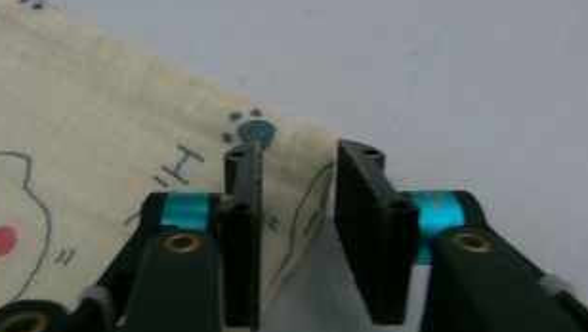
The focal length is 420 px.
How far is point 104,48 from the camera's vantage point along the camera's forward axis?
0.136 m

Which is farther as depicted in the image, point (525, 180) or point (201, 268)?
point (525, 180)

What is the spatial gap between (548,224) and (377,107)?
54mm

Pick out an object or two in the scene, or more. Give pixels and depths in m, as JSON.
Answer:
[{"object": "cloth", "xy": [44, 124], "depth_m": 0.121}]

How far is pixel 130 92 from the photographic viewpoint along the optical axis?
128 mm

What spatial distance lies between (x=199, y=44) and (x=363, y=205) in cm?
8.8

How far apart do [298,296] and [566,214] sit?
0.240 feet

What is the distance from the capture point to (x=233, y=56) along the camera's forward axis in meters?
0.136

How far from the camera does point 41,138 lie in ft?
0.391

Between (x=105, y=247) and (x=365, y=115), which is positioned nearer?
(x=105, y=247)

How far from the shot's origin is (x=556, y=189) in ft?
0.385

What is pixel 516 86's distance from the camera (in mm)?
133

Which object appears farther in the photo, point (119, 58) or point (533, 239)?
point (119, 58)

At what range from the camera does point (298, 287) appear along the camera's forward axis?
0.103 metres

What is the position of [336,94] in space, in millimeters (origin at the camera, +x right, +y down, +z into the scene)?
(13, -22, 130)

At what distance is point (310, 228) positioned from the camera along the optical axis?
4.18 inches

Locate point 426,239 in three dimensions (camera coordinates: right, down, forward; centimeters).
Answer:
(2.3, 1.3, 7.6)

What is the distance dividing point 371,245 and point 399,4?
0.104 meters
